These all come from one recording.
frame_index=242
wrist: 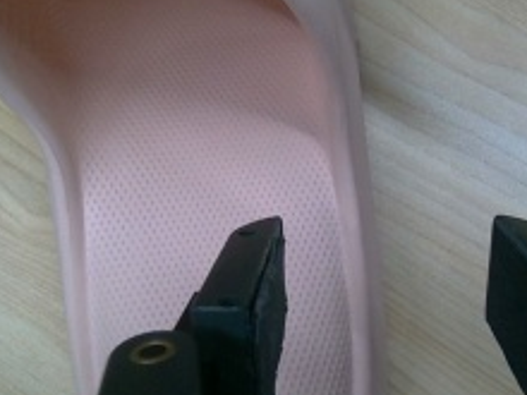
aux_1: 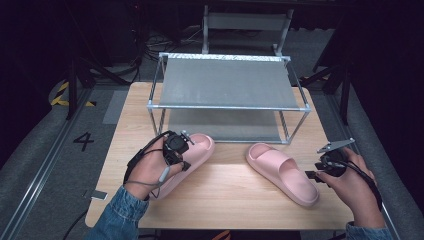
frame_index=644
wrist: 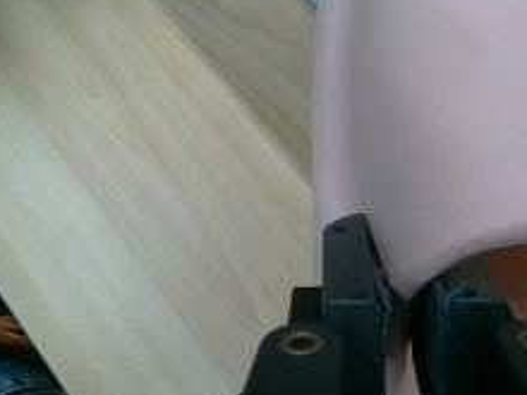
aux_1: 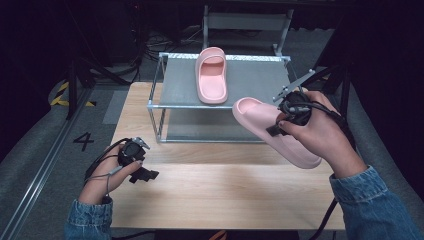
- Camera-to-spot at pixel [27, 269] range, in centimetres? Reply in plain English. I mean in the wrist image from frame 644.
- The spot at pixel [27, 269] appears at a camera distance of 36.8 cm.
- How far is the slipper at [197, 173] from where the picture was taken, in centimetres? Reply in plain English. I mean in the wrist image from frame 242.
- The range from the camera to the slipper at [197, 173] is 15.2 cm.
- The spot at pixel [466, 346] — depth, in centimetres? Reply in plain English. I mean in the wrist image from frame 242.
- The distance between the lens and the spot at pixel [466, 346] is 16.0 cm.
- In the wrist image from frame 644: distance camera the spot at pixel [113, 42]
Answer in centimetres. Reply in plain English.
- The spot at pixel [113, 42] lies at roughly 39.7 cm from the camera.
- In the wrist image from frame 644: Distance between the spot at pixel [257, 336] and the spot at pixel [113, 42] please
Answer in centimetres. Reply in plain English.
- distance from the spot at pixel [257, 336] to the spot at pixel [113, 42] is roughly 23.3 cm
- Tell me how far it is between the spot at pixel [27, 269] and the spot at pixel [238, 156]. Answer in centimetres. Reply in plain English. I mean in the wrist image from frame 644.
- The spot at pixel [27, 269] and the spot at pixel [238, 156] are 15.7 cm apart.
